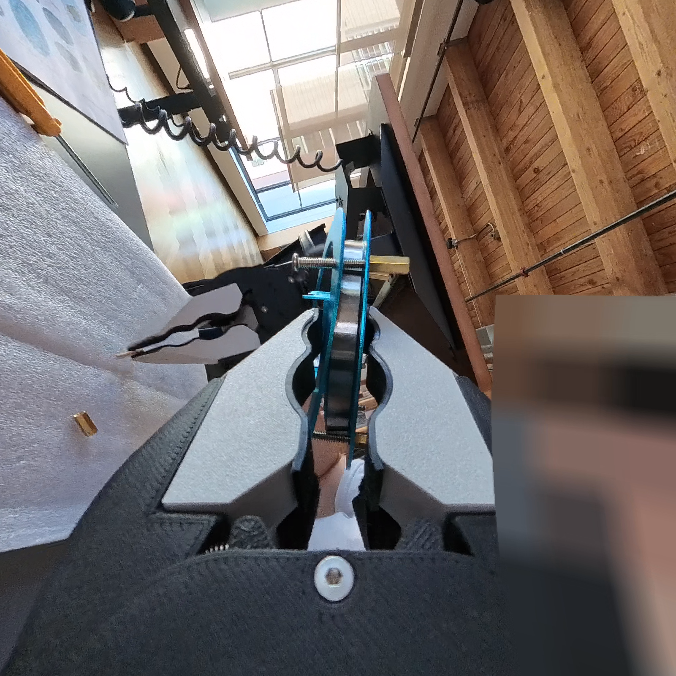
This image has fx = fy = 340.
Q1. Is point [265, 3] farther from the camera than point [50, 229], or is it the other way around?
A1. point [265, 3]

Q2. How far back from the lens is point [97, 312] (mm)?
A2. 261 millimetres

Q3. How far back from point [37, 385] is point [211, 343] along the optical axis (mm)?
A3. 103 millimetres

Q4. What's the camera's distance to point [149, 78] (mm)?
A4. 3134 millimetres

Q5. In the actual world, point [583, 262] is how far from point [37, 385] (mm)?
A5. 4066 millimetres

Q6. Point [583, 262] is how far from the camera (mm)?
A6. 3255 millimetres

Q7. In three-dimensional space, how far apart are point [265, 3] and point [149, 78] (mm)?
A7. 1233 millimetres

